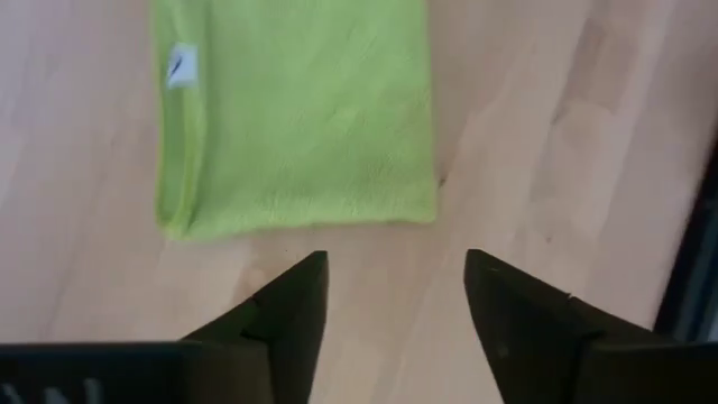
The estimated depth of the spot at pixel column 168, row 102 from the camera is 198 mm.
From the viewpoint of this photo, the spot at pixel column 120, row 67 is 207 mm away.
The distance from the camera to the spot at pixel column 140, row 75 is 207 mm.
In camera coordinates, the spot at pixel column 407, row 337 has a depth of 203 mm.
